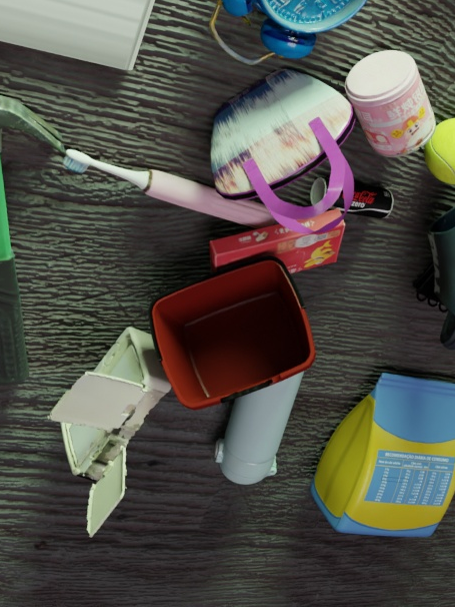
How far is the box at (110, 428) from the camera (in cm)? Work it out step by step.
Edge pixels: (159, 357), (86, 526)
Physical span across the view ≈ 18.0 cm
Span in the image = √((159 − 86)² + (526 − 357)²) = 184 px
Focal length ≈ 920 px
Distance = focal length × physical span ÷ span in the image = 920 × 18.0 ÷ 184 = 90.0 cm
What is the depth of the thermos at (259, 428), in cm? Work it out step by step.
Edge pixels: (303, 372), (228, 479)
Physical span across the view ≈ 14.9 cm
Span in the image = √((303 − 228)² + (479 − 372)²) = 131 px
Distance = focal length × physical span ÷ span in the image = 920 × 14.9 ÷ 131 = 104.6 cm
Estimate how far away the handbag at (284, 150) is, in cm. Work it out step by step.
Edge pixels: (292, 68), (292, 231)
Physical span across the view ≈ 13.9 cm
Span in the image = 231 − 68 = 163 px
Distance = focal length × physical span ÷ span in the image = 920 × 13.9 ÷ 163 = 78.5 cm
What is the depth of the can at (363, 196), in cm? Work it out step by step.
Edge pixels: (311, 187), (393, 205)
Physical span across the view ≈ 8.5 cm
Span in the image = √((393 − 311)² + (205 − 187)²) = 84 px
Distance = focal length × physical span ÷ span in the image = 920 × 8.5 ÷ 84 = 93.1 cm
